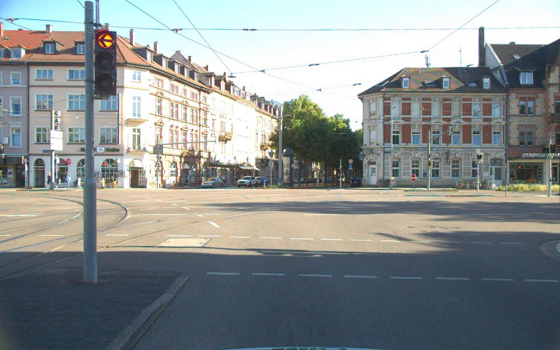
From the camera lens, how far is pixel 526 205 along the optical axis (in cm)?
2194

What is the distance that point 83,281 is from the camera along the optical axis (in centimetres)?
621

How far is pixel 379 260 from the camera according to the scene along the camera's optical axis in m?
8.40

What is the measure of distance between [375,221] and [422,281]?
792 cm

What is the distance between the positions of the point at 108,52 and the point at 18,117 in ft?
194

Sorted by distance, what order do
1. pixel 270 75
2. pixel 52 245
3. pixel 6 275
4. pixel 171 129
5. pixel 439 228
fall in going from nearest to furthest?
1. pixel 6 275
2. pixel 52 245
3. pixel 439 228
4. pixel 270 75
5. pixel 171 129

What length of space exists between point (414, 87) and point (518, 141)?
14208 millimetres

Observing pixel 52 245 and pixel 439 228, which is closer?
pixel 52 245

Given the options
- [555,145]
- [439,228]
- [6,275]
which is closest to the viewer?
[6,275]

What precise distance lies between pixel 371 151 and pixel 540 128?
21.0m

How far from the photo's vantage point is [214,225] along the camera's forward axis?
1285 centimetres

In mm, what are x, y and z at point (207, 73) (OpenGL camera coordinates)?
(-12821, 15555, -78236)

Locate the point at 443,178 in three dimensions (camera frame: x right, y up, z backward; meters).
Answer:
(19.56, -0.71, -57.86)

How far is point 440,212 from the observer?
1821 cm

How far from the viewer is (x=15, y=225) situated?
41.9 feet

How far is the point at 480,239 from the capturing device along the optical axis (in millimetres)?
11099

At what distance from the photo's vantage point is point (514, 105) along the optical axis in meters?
58.2

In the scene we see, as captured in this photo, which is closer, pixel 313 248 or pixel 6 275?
pixel 6 275

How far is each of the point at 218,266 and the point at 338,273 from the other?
1.92m

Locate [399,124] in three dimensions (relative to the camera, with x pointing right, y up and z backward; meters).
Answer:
(14.10, 5.62, -57.91)

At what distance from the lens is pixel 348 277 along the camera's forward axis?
22.5ft

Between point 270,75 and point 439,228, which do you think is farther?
point 270,75

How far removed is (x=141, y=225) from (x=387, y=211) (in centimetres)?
970
